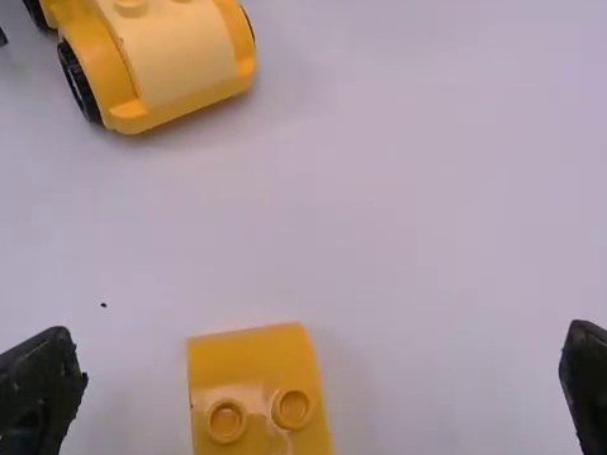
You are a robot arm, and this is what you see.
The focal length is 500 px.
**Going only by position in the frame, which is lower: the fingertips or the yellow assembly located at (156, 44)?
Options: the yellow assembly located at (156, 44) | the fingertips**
the fingertips

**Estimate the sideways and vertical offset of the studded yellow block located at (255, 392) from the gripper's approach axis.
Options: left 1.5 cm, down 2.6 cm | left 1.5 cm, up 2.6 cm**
left 1.5 cm, down 2.6 cm

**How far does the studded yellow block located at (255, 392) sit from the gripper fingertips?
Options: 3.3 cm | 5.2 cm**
3.3 cm

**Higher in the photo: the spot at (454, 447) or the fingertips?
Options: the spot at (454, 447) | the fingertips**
the fingertips

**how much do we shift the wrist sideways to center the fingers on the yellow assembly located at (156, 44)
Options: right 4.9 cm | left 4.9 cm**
left 4.9 cm

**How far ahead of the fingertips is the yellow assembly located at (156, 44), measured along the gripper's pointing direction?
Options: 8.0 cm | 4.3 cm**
8.0 cm

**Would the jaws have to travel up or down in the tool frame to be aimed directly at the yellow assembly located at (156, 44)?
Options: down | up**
up

